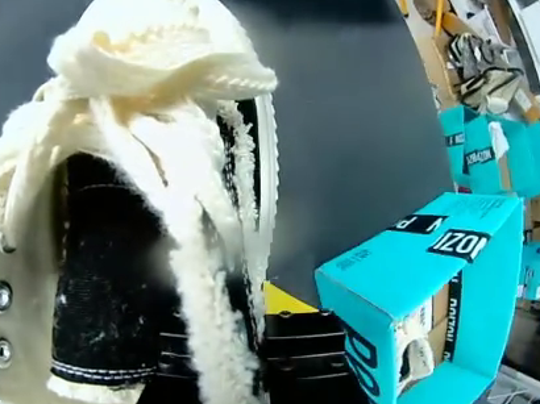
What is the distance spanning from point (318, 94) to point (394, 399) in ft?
1.233

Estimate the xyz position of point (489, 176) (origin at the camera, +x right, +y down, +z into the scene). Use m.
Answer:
(0.953, -0.091, 0.921)

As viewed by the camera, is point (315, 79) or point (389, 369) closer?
point (389, 369)

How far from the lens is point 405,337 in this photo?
307mm

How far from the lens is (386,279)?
0.259 meters

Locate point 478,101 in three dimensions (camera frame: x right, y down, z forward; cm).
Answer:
(120.1, -54.3, 117.1)

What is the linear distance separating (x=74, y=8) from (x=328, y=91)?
0.362m

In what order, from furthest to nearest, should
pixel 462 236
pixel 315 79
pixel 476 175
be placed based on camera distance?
pixel 476 175
pixel 315 79
pixel 462 236

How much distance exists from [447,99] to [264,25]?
4.866 ft

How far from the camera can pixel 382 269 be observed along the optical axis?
0.929 ft

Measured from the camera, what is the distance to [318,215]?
342 millimetres

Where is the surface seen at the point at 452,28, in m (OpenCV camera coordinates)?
(1.257, -1.138, 1.290)

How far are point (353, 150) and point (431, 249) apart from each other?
0.532ft

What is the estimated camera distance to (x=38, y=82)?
224 millimetres

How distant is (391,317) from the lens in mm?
204

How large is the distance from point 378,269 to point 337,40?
1.005ft

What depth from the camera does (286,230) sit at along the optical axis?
331 millimetres

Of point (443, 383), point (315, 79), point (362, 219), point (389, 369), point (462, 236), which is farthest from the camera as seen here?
point (443, 383)

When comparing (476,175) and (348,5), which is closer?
(348,5)

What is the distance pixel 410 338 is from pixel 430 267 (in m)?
0.133

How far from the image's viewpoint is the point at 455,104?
129.0 centimetres

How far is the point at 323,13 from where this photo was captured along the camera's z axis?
32.6 cm
